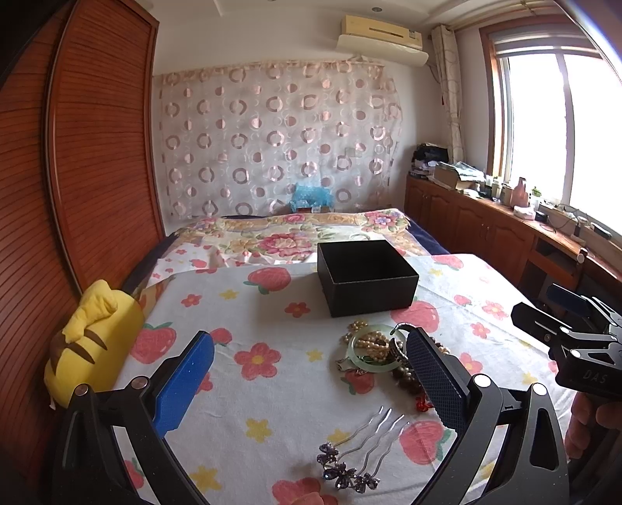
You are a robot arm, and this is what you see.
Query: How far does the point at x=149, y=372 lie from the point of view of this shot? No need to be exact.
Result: It's 22 cm away.
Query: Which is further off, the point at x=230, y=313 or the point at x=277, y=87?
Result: The point at x=277, y=87 sits farther back.
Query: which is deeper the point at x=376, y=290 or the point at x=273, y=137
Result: My answer is the point at x=273, y=137.
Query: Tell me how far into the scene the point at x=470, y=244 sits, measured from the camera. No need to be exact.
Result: 141 cm from the camera.
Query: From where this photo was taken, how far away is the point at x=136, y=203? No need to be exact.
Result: 90 cm from the camera.
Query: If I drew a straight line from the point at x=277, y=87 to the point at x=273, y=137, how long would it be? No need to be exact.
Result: Roughly 47 cm in a straight line.
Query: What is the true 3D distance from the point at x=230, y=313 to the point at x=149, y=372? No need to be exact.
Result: Around 15 cm.
